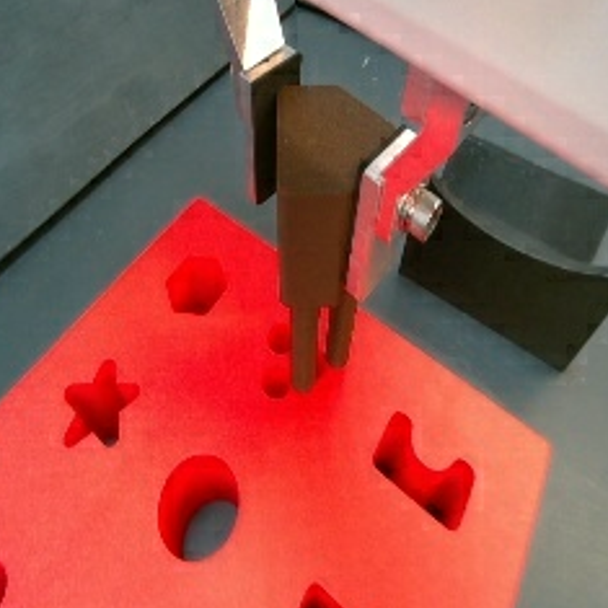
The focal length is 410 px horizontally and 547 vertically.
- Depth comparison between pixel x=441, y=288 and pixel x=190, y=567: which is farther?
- In terms of distance to the camera, between pixel x=441, y=288 and pixel x=190, y=567 the larger belongs to pixel x=441, y=288.
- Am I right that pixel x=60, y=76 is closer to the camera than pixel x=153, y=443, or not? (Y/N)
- N
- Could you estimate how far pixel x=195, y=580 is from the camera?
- From the lens, pixel x=195, y=580 is about 16.0 cm away.
